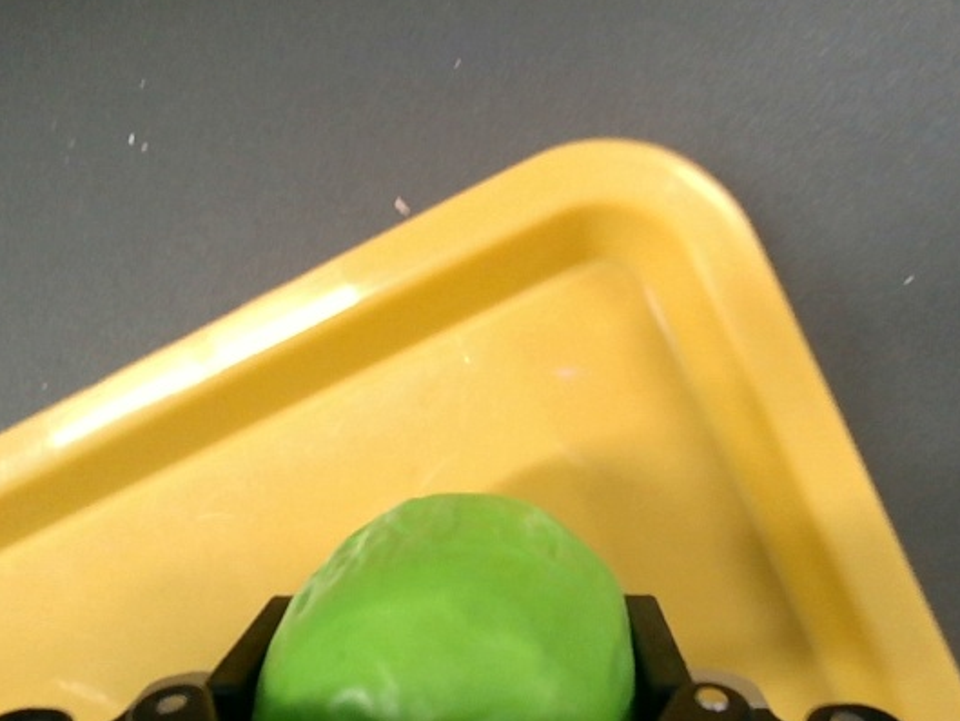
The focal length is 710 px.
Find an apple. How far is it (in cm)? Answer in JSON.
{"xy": [445, 665], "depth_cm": 9.7}
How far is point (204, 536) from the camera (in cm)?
20.3
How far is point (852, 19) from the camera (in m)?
0.178
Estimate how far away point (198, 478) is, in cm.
20.3
